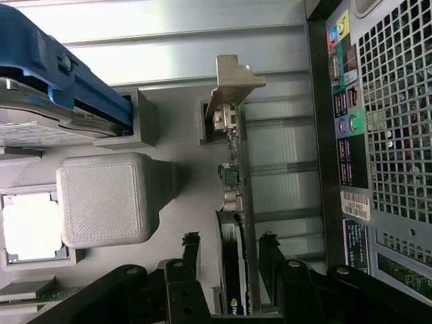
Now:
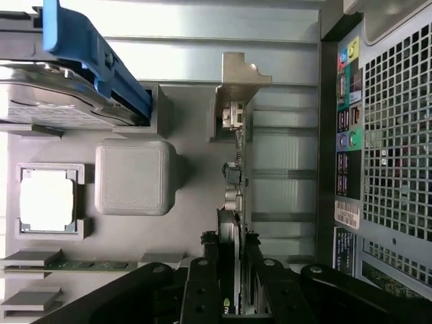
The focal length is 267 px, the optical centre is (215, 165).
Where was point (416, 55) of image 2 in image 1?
[417, 19]
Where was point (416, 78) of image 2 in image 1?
[419, 46]
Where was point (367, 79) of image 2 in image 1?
[362, 56]
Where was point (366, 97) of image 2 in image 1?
[363, 75]
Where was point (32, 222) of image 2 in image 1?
[19, 252]
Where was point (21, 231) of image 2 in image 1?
[8, 262]
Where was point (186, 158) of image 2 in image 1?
[177, 163]
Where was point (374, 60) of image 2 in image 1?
[367, 33]
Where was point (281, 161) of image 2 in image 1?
[278, 155]
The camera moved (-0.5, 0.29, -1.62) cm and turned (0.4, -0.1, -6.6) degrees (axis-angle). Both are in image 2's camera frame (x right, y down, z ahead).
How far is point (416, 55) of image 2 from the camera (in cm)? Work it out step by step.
Match in image 1: (417, 19)
Lens distortion: small
Without the rotation = (417, 19) rotated by (-0.4, 0.1, 6.6) degrees = (432, 45)
Parallax in x = 432 - 416 = 16 px
Pixels from centre = 432 - 215 = 217 px
Depth = (focal length × move right - pixels from centre × move ahead) / parallax = (267 × (-0.5) - 217 × (-1.62)) / 16 = (-133.5 - (-351.54)) / 16 = 218.04 / 16 = 13.6 cm
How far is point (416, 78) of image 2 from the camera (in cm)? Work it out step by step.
Match in image 1: (419, 46)
Lens distortion: small
Without the rotation = (419, 46) rotated by (-0.4, 0.1, 6.6) degrees = (431, 72)
Parallax in x = 431 - 416 = 15 px
Pixels from centre = 431 - 215 = 216 px
Depth = (focal length × move right - pixels from centre × move ahead) / parallax = (267 × (-0.5) - 216 × (-1.62)) / 15 = (-133.5 - (-349.92)) / 15 = 216.42 / 15 = 14.4 cm
